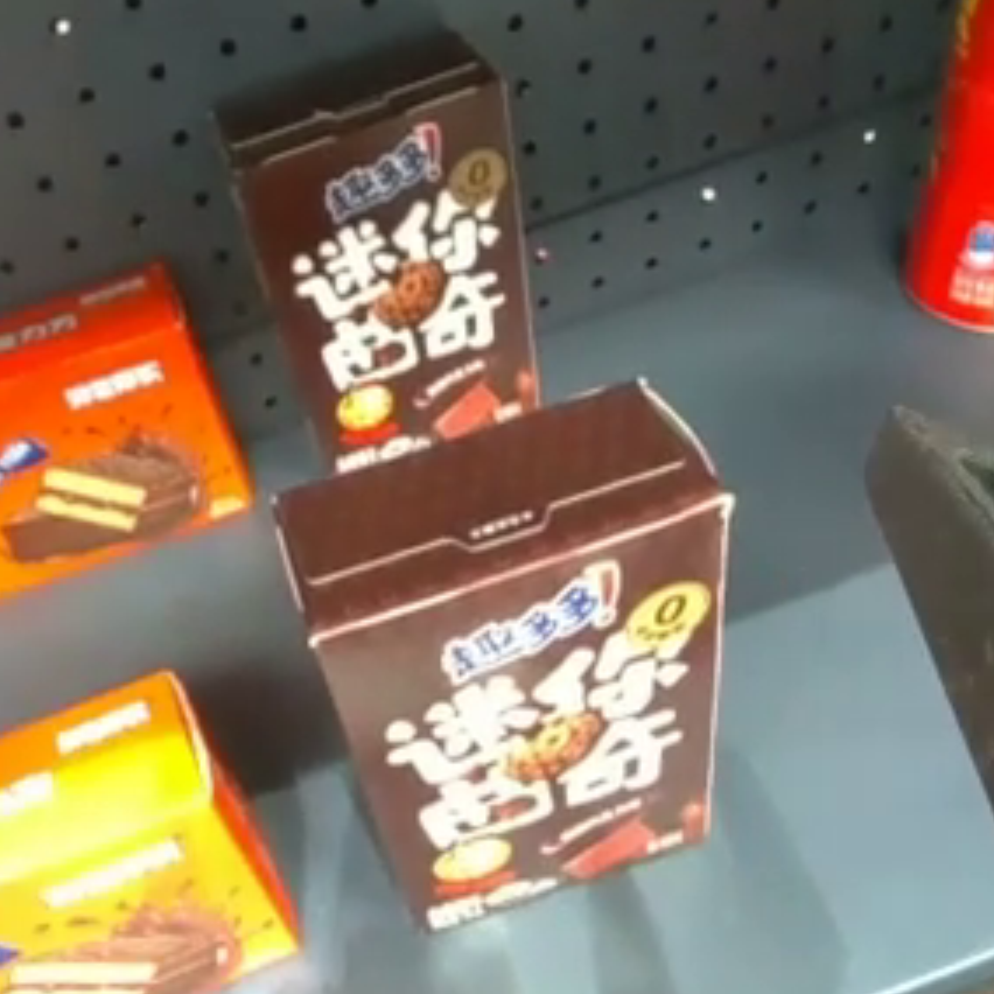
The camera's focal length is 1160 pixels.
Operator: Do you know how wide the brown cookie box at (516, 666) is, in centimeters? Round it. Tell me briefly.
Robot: The physical width of the brown cookie box at (516, 666) comes out to 9 cm.
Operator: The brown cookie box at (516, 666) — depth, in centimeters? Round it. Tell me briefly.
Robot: The depth of the brown cookie box at (516, 666) is 25 cm.
